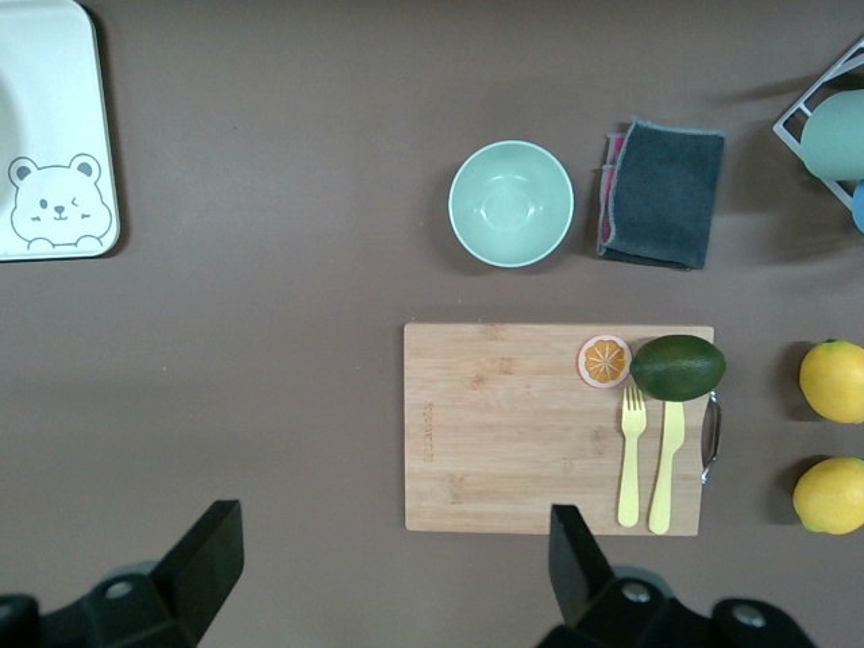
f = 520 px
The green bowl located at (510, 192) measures 119 millimeters across.
